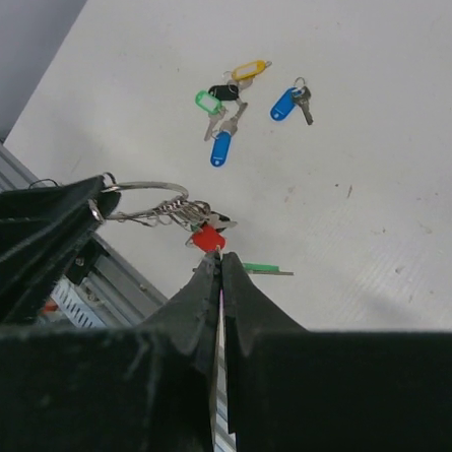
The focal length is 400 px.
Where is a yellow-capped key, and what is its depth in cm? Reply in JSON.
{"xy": [246, 71], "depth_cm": 53.3}
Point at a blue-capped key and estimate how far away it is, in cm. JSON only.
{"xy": [281, 109], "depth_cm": 49.6}
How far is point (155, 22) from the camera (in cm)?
63.6
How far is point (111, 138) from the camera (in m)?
0.62
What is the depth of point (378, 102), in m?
0.45
